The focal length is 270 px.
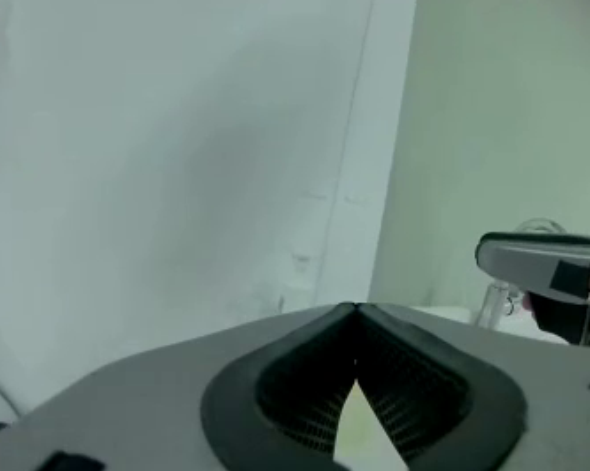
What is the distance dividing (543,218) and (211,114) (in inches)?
37.72

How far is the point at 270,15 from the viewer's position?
15.53 inches

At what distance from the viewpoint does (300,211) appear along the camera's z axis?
0.462m

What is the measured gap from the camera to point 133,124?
0.431 meters

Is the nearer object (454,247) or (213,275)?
(213,275)

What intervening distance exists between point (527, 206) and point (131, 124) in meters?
1.016

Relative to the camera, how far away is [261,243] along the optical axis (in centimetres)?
47.0

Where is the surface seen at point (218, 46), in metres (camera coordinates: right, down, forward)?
(-0.153, -0.328, 0.406)

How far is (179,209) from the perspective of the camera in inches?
18.01

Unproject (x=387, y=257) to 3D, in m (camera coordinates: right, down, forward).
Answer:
(0.218, 0.059, 0.625)

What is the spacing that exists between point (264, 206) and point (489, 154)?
24.45 inches

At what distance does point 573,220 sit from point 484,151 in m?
0.496

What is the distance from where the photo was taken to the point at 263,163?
44.6 centimetres

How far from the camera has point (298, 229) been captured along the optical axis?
467mm

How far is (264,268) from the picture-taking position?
478mm

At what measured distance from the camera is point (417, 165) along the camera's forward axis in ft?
1.925

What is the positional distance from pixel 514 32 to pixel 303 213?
3.017 feet

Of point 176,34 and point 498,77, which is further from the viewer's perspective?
point 498,77

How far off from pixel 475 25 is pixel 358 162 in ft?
2.113

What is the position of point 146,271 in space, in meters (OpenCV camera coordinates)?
(-0.265, 0.072, 0.475)
